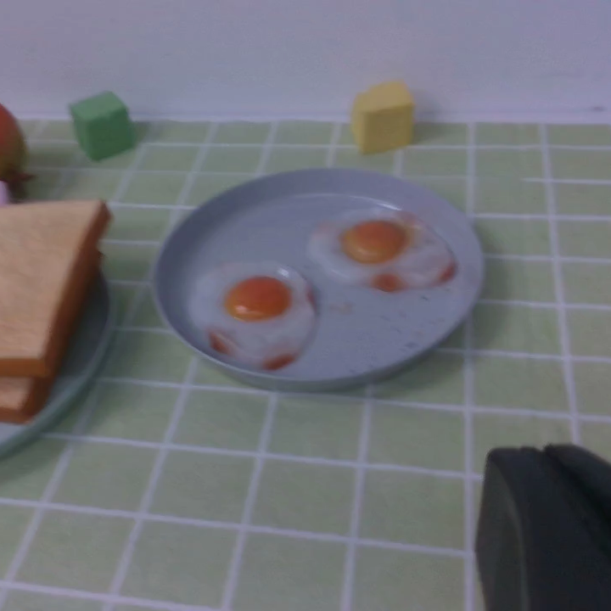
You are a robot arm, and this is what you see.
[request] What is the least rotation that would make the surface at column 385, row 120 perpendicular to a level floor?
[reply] about 1 degree
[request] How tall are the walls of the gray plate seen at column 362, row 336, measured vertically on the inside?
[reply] about 1.5 cm
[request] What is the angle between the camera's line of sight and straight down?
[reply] about 48 degrees
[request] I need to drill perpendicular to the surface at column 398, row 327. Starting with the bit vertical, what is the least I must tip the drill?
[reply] about 0 degrees
